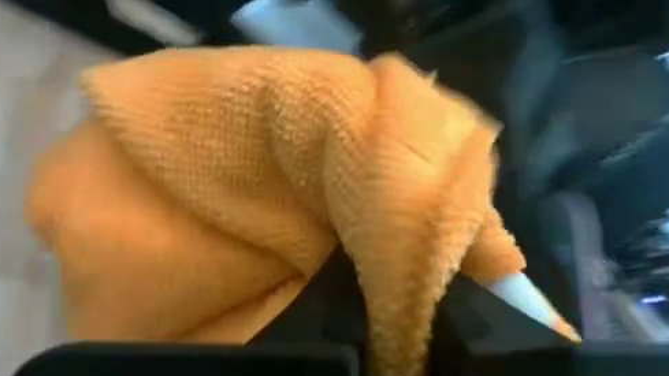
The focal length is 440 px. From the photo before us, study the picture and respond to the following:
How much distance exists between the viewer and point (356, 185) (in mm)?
84

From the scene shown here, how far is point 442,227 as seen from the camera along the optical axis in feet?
0.255

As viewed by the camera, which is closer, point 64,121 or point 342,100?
point 342,100

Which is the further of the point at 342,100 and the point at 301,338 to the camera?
the point at 342,100

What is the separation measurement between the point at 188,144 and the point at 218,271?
0.031 metres

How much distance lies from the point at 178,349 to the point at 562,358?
0.032 metres

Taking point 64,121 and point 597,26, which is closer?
point 597,26

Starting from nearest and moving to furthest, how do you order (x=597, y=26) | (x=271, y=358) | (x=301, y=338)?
1. (x=271, y=358)
2. (x=301, y=338)
3. (x=597, y=26)

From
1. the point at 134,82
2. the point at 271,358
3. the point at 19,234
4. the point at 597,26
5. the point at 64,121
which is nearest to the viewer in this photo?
the point at 271,358

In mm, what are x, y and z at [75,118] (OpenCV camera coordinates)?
(-278, -75, 470)

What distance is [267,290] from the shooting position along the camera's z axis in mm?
112

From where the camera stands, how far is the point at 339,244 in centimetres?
9.6

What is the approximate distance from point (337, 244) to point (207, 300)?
0.037 m

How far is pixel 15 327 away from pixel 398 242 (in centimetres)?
32.9

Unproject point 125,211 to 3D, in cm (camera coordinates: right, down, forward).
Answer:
(-5.2, 0.6, 11.0)

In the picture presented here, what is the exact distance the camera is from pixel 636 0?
159mm

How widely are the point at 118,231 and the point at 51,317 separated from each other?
275mm

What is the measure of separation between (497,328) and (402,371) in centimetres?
1.9

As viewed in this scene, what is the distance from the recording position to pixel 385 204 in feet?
0.265

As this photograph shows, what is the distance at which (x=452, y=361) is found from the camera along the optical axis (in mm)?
62

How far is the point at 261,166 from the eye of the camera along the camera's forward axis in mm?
101

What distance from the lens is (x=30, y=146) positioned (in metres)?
0.403

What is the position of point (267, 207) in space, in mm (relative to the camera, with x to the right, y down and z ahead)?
(-16, 4, 103)
